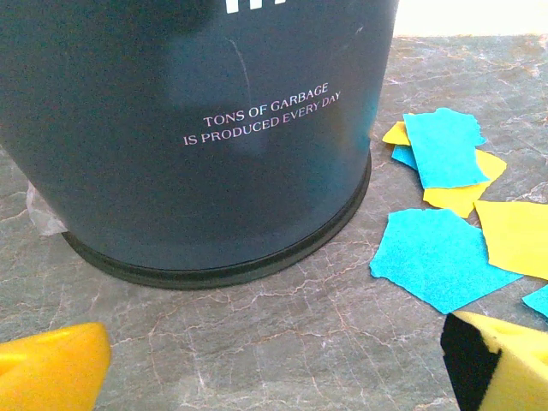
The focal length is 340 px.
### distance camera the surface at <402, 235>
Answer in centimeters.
20cm

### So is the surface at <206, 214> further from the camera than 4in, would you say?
yes

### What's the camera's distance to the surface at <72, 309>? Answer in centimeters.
18cm

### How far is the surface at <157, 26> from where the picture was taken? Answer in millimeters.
92mm

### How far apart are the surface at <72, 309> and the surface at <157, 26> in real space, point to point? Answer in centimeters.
16cm

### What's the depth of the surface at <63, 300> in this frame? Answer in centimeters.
18cm

